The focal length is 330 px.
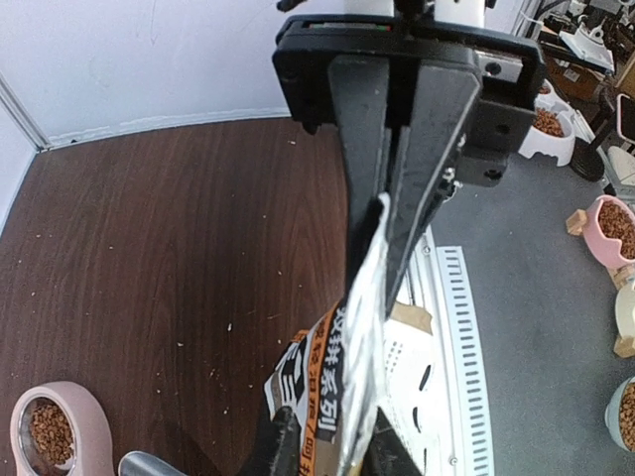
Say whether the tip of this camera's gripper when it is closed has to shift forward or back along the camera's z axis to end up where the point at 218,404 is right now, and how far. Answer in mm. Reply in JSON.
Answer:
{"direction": "forward", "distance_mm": 256}

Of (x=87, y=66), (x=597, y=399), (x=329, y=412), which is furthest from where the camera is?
(x=87, y=66)

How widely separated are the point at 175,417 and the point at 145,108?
1.878 feet

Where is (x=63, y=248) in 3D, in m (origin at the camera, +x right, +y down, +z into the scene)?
(-0.434, 0.000, 0.434)

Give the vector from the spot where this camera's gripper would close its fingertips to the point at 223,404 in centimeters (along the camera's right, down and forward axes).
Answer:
(-12.1, 12.9, 25.6)

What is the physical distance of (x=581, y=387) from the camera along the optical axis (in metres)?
0.347

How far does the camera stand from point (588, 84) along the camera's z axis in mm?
1724

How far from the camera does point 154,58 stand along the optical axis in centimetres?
47.5

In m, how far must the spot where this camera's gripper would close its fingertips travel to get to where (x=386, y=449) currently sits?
0.030

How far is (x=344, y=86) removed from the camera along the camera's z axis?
0.316 feet

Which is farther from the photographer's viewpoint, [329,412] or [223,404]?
[223,404]

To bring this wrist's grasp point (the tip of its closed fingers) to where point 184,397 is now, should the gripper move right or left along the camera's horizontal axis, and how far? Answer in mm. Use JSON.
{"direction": "left", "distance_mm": 172}

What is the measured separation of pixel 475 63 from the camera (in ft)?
0.289

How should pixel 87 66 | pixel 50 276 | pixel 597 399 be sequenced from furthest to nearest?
pixel 87 66 > pixel 50 276 > pixel 597 399

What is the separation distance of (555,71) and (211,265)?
2484 mm

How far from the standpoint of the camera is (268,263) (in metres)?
0.431

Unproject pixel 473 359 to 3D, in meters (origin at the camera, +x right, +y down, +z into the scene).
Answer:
(0.184, 0.139, 0.373)

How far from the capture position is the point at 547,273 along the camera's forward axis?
16.76 inches

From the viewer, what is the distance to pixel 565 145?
468 millimetres

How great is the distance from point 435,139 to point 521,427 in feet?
1.357

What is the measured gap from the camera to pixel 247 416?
344mm

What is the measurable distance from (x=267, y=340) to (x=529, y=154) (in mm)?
521

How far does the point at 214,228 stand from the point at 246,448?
0.293m

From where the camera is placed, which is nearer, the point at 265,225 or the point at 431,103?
the point at 431,103

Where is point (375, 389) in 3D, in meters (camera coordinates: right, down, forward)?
(0.012, 0.035, 0.078)

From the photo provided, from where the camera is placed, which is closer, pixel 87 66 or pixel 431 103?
pixel 431 103

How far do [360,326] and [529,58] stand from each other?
0.360 ft
